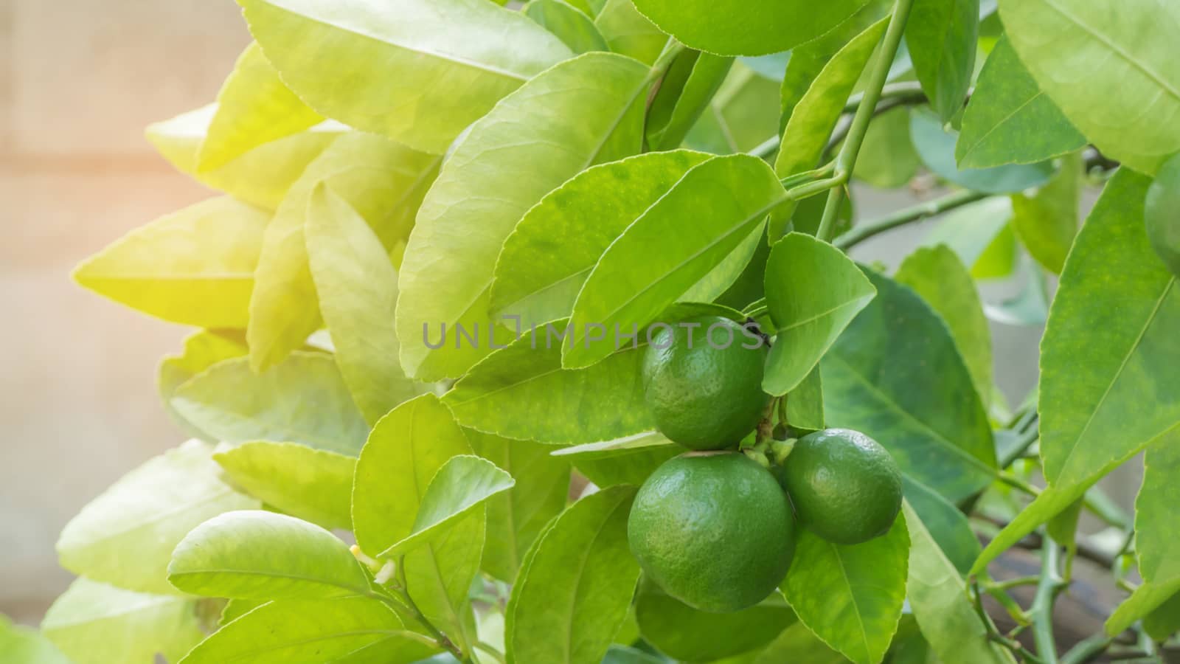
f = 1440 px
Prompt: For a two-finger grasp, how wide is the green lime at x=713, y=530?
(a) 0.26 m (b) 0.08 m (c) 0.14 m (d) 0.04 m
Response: (d) 0.04 m

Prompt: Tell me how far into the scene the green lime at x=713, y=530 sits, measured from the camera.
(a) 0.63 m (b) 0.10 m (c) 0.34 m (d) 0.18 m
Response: (c) 0.34 m

